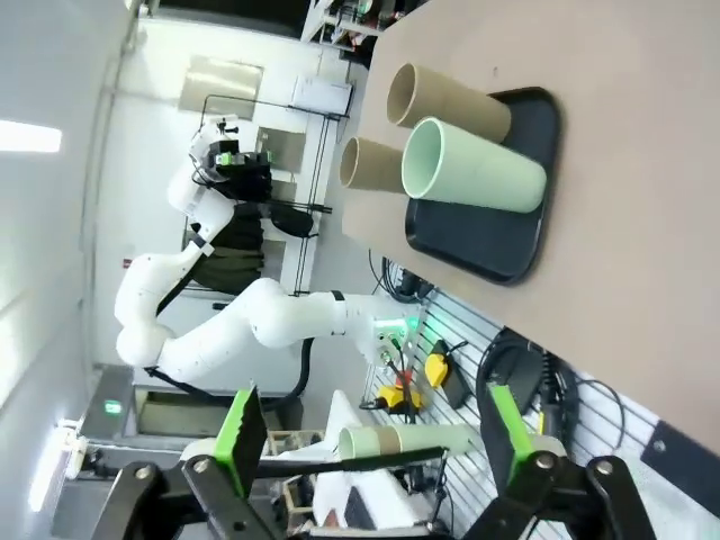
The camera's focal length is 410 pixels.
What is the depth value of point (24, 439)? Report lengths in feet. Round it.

Depth: 7 feet.

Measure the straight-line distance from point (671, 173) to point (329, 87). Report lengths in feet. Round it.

Estimated: 14 feet.

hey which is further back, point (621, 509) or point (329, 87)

I'd go with point (329, 87).

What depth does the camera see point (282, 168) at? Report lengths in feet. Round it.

It's 13 feet away.

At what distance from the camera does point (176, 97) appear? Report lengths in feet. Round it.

It's 12 feet away.

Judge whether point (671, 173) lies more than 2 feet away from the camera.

no

